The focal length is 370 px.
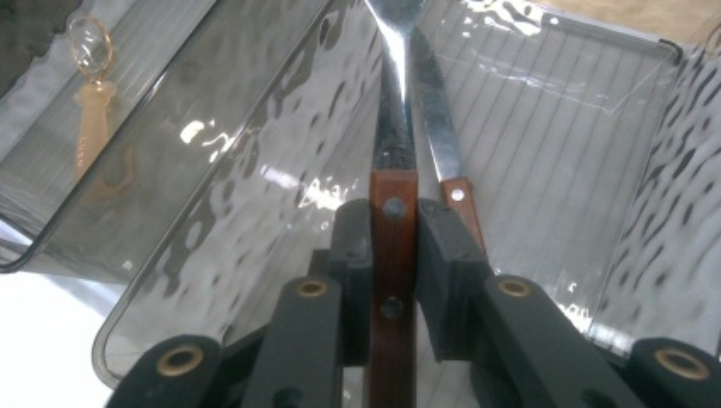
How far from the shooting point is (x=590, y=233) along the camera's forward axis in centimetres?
17.8

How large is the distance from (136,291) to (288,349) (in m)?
0.087

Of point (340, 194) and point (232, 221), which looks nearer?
point (232, 221)

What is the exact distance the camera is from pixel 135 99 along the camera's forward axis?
0.774 feet

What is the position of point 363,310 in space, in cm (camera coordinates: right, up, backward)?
(0.1, -2.0, -7.1)

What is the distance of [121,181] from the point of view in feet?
0.473

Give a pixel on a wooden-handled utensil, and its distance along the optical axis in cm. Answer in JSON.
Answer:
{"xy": [391, 230], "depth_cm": 8.4}

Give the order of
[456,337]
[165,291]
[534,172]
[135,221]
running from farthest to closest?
1. [534,172]
2. [135,221]
3. [165,291]
4. [456,337]

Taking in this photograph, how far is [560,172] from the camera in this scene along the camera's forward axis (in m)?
0.189

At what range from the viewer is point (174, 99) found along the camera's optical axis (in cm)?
15.1

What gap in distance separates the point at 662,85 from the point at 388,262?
20.8cm

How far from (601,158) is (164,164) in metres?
0.212

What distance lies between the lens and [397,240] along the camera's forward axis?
0.085 metres

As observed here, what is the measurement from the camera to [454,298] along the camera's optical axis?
71 millimetres

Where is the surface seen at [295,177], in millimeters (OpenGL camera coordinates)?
(-31, 13, -179)

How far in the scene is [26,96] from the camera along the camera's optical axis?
233mm

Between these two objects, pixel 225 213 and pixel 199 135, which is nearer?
pixel 225 213

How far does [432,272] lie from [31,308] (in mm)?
235
